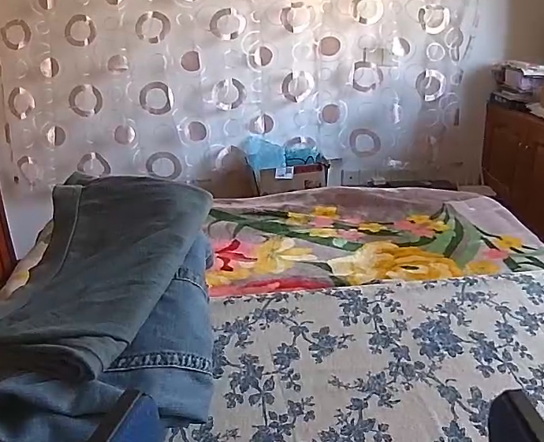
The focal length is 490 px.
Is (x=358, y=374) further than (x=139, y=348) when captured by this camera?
Yes

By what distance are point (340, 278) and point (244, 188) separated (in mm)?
1240

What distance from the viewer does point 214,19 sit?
2028 mm

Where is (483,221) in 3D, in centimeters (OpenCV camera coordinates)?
(65.5, -1.0, 142.7)

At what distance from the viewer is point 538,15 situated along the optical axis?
2.12m

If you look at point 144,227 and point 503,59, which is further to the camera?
point 503,59

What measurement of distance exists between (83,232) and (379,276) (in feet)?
2.79

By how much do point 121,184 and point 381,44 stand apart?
1.98 meters

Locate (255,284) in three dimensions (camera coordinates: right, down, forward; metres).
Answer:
(-0.039, 0.141, 1.095)

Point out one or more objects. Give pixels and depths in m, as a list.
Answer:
- bright floral blanket (374, 240): 1.312 m

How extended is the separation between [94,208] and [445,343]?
34.7 centimetres

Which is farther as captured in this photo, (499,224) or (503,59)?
(503,59)

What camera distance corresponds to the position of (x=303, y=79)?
7.156 ft

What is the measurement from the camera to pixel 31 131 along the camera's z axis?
2.09m

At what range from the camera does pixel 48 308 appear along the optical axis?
317mm

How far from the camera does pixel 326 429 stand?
1.136ft

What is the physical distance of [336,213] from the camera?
1.47 meters

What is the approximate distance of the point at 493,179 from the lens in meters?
2.27
